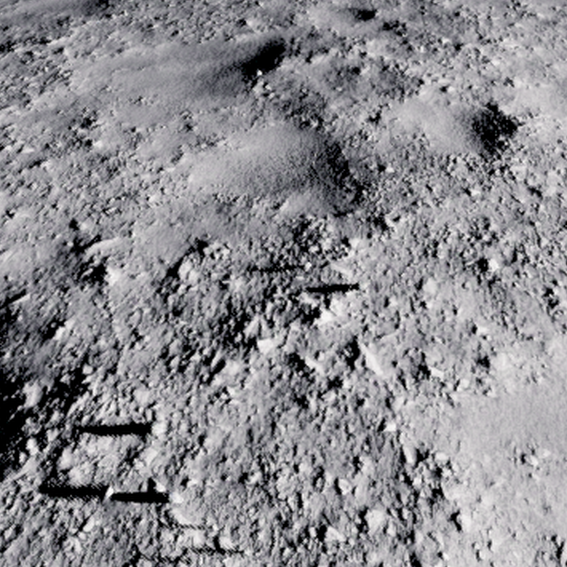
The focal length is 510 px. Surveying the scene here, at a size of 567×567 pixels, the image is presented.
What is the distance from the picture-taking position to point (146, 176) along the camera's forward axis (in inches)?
126

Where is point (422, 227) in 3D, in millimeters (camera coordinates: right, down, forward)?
(731, -269, 2725)

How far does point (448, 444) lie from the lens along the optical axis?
5.74 ft

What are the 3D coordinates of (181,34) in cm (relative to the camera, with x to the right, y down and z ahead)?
(-88, -211, 501)

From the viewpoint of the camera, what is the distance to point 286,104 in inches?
151

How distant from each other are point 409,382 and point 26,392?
1.52 m

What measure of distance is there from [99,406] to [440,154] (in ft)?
8.08

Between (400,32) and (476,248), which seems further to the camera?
(400,32)

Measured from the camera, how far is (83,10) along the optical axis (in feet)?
18.8

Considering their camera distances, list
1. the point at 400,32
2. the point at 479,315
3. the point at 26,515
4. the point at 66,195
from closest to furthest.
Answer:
the point at 26,515 < the point at 479,315 < the point at 66,195 < the point at 400,32

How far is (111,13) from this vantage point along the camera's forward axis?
5586 millimetres

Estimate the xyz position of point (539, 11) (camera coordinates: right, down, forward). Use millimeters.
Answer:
(2364, -2424, 5099)

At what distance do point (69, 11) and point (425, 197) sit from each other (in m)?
4.54

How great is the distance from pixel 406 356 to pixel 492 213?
117 centimetres

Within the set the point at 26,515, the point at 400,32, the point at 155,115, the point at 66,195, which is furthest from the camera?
the point at 400,32

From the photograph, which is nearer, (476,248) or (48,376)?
(48,376)

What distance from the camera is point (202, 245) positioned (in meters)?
2.69

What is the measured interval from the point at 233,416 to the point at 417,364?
77cm

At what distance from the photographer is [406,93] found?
3.91 metres

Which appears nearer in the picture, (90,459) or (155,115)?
(90,459)

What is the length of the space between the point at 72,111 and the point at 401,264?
8.70 feet

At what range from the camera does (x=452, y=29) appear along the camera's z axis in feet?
15.8

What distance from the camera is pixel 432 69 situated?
4204 mm
